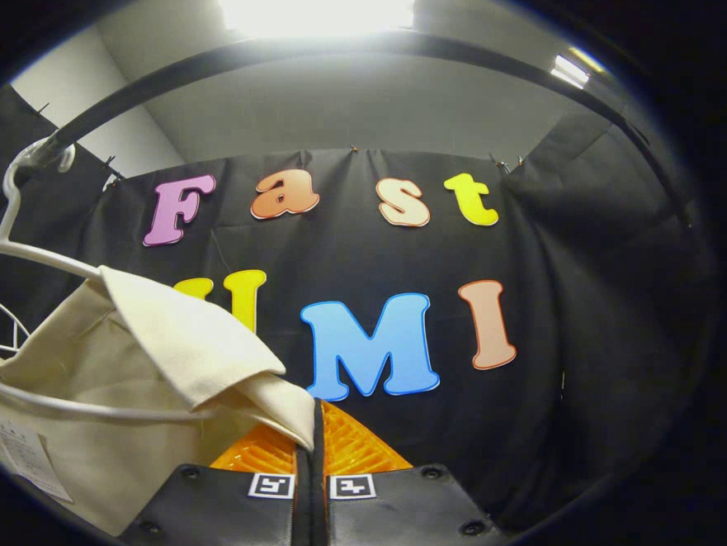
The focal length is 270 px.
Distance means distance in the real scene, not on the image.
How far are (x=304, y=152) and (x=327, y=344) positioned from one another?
821 mm

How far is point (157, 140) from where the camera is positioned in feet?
5.061

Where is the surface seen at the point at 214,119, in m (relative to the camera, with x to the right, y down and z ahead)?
(-1.221, -1.600, 1.695)

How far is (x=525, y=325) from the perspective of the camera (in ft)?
2.220

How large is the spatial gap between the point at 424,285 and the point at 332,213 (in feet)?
1.180

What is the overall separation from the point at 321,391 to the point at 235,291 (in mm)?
362

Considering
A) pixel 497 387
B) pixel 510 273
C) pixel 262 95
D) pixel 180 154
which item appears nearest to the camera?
pixel 497 387

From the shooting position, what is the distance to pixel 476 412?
56.6 cm

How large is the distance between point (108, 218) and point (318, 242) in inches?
33.46

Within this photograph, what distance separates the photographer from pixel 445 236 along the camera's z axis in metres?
0.786

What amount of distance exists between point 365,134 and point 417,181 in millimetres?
1678

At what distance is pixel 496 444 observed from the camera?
1.754 feet

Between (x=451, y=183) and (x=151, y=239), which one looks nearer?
(x=151, y=239)

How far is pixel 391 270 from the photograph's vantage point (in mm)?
703

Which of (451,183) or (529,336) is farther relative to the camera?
(451,183)

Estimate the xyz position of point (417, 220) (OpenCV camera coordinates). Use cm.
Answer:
(17.1, -18.3, 80.1)

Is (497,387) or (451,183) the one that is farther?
(451,183)

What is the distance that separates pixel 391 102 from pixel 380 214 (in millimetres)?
1803

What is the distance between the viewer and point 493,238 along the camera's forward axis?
808 millimetres

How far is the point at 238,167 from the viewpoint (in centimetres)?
85.3

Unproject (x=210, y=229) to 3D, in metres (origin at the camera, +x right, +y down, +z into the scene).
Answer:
(-0.466, -0.163, 0.711)

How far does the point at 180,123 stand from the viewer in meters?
1.605

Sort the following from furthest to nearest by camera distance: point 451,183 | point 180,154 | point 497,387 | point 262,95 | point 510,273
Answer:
1. point 180,154
2. point 262,95
3. point 451,183
4. point 510,273
5. point 497,387
